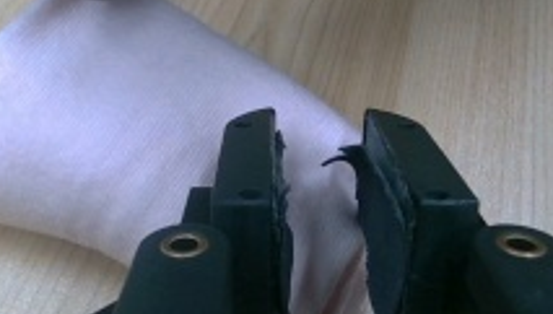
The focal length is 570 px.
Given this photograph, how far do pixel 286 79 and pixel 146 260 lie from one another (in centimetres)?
5.5

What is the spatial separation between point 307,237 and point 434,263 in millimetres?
28

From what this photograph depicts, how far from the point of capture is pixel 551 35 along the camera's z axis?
15.5 cm

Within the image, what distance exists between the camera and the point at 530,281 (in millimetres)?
63

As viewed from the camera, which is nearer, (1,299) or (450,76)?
(1,299)

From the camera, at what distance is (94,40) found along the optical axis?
11.1cm

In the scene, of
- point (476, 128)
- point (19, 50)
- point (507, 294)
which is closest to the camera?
point (507, 294)

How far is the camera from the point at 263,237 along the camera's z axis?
71 millimetres

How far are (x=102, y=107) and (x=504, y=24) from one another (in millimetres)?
111

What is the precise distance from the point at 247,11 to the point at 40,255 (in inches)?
3.30

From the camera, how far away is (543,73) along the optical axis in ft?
0.483

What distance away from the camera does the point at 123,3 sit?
4.51 inches

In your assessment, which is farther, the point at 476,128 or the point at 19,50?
the point at 476,128

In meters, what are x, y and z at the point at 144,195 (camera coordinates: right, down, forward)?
(-0.024, 0.007, 0.101)

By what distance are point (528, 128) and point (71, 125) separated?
0.346ft

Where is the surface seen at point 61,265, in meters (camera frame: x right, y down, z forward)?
(-0.045, 0.023, 0.118)

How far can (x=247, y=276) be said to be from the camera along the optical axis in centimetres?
7.2

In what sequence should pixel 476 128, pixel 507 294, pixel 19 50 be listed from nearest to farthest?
pixel 507 294, pixel 19 50, pixel 476 128

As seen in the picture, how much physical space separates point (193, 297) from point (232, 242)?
0.011 metres

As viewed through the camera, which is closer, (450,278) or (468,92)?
(450,278)

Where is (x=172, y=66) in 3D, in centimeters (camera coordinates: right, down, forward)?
(-2.0, -1.7, 10.9)

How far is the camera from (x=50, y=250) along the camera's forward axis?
0.120 m

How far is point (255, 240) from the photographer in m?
0.072
